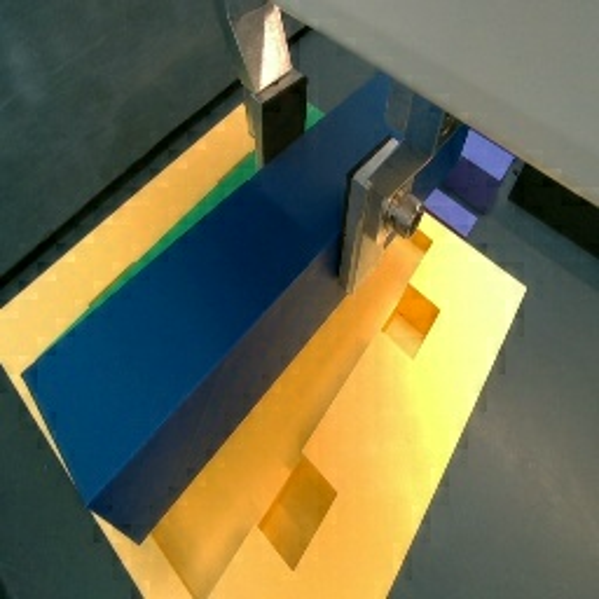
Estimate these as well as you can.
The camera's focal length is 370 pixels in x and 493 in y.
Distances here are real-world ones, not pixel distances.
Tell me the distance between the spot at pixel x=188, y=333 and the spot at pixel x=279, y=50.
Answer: 8.2 centimeters.
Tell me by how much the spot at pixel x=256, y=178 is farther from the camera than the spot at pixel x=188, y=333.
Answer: 3.0 centimeters.
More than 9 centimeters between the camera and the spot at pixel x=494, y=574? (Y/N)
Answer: Y.
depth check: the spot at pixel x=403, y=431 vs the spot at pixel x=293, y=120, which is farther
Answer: The spot at pixel x=403, y=431.
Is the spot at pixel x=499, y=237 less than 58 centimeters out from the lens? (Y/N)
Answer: Y.
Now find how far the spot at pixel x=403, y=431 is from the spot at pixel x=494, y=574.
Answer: 9.1 centimeters.
